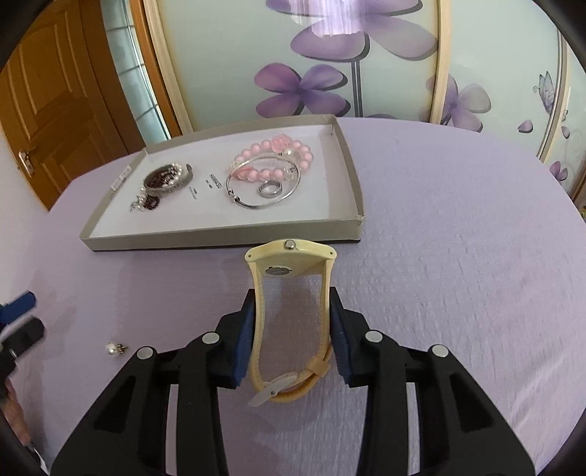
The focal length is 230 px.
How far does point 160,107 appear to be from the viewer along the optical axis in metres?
0.55

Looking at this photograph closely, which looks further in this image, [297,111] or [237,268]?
[297,111]

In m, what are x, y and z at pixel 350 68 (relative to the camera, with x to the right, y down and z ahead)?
(0.163, -0.478, 0.488)

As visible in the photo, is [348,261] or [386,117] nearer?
[348,261]

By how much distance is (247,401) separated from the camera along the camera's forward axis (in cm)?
10.3

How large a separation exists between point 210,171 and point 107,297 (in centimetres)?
18.2

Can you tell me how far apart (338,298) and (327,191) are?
0.394 feet

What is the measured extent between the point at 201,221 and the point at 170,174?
10.7 centimetres

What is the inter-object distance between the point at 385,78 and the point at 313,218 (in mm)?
605

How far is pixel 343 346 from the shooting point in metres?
0.08

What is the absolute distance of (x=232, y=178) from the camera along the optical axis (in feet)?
0.76

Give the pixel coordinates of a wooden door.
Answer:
(48, 110)

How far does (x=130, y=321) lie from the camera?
5.45 inches

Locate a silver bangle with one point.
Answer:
(238,196)

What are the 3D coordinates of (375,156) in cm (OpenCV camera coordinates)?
(9.5, -9.3, 23.6)

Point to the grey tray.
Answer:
[352, 190]

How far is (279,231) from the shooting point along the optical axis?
0.503ft

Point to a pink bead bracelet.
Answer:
(273,156)

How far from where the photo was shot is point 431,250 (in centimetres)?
15.1

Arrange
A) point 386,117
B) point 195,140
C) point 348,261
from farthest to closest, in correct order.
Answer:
point 386,117, point 195,140, point 348,261

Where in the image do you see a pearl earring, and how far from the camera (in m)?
[112, 349], 0.115 m

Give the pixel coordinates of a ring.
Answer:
(270,189)

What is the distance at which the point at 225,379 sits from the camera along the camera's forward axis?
63 millimetres
